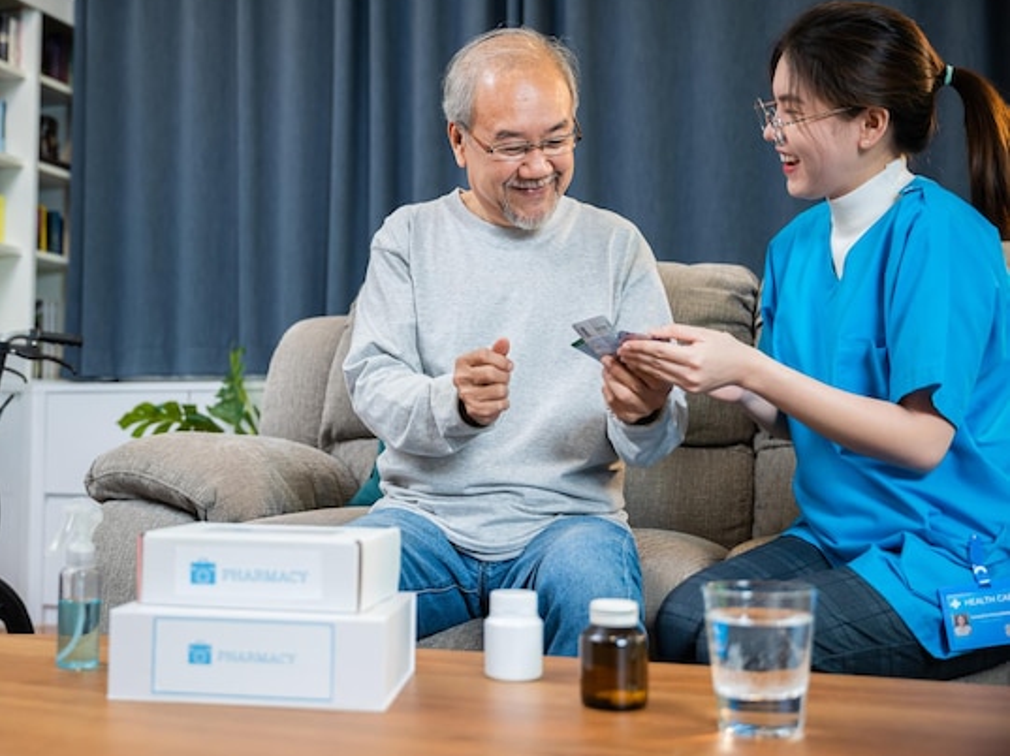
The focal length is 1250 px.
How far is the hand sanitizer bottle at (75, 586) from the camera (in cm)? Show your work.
Edges: (80, 503), (77, 671)
Actual size ≈ 15.8 cm
Apparent size = √((80 - 77)² + (671 - 503)²) = 168 px
Depth = focal length × actual size / apparent size = 1250 × 15.8 / 168 = 117.6 cm
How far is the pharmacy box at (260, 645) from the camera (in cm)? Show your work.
Edges: (108, 652), (415, 652)
Actual size ≈ 24.8 cm
Apparent size = 415 - 108 = 307 px
Depth = focal length × actual size / apparent size = 1250 × 24.8 / 307 = 101.0 cm
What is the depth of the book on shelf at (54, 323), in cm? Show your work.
Edges: (49, 300), (48, 379)
Actual size ≈ 28.0 cm
Apparent size = √((49 - 48)² + (379 - 300)²) = 79 px
Depth = focal length × actual size / apparent size = 1250 × 28.0 / 79 = 443.0 cm
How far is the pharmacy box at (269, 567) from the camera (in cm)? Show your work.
Edges: (138, 561), (400, 572)
Actual size ≈ 21.5 cm
Apparent size = √((400 - 138)² + (572 - 561)²) = 262 px
Depth = focal length × actual size / apparent size = 1250 × 21.5 / 262 = 102.6 cm
